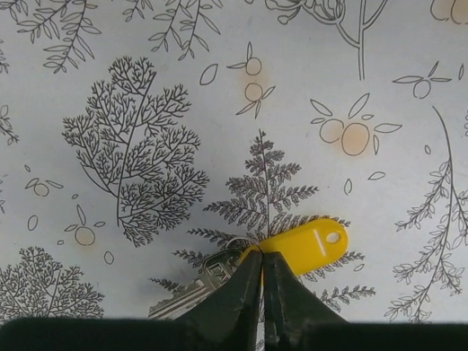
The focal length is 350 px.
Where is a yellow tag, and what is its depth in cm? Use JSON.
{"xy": [313, 245], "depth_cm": 14.7}
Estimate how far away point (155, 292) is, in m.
0.16
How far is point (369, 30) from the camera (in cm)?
12.4
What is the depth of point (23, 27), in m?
0.12
